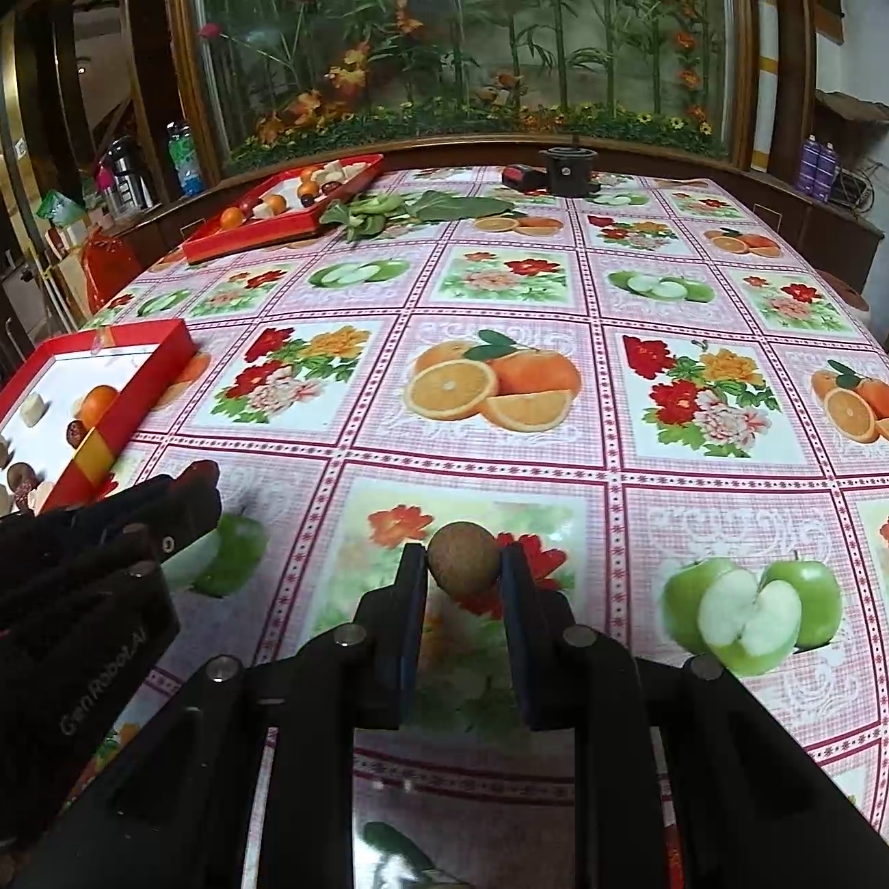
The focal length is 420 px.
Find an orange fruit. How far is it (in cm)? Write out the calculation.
Pixel: (451, 390)
Edge pixels: (403, 398), (496, 383)
Size in pixels = sqrt((496 - 403)^2 + (398 - 383)^2) = 94 px
Actual size ≈ 4.8 cm
Distance from the camera = focal length * actual size / size in pixels = 420 * 4.8 / 94 = 21.4 cm
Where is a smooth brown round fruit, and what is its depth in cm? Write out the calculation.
Pixel: (463, 554)
Edge pixels: (457, 521), (470, 594)
Size in pixels = sqrt((470 - 457)^2 + (594 - 521)^2) = 74 px
Actual size ≈ 2.0 cm
Distance from the camera = focal length * actual size / size in pixels = 420 * 2.0 / 74 = 11.4 cm
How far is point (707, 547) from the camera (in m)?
0.143
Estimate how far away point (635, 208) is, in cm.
40.4
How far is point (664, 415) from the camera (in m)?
0.189
